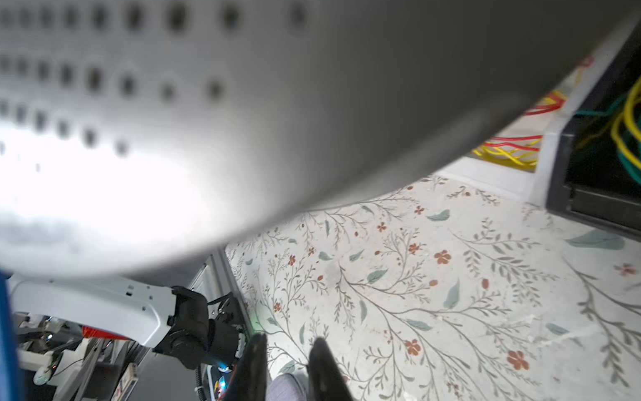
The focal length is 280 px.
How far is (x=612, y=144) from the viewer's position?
0.247m

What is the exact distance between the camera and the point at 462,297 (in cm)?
30.3

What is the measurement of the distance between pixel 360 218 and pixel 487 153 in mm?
182

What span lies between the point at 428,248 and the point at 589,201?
14.5cm

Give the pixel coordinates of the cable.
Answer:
[1,337]

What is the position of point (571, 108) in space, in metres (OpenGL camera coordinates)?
(0.194, 0.068, -0.240)

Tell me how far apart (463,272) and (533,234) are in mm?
69

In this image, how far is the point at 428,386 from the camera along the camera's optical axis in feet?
0.937

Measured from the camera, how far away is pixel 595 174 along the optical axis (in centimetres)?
25.3

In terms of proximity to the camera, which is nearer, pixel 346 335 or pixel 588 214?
pixel 588 214

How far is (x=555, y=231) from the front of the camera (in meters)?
0.280

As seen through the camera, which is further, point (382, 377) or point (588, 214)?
point (382, 377)

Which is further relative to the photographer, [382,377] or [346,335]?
[346,335]

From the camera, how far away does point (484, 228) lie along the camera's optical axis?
32.0 cm

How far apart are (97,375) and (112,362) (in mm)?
170

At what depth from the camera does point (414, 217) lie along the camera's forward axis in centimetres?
38.2

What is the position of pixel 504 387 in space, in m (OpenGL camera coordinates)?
(0.149, -0.143, -0.253)

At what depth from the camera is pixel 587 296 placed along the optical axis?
248mm
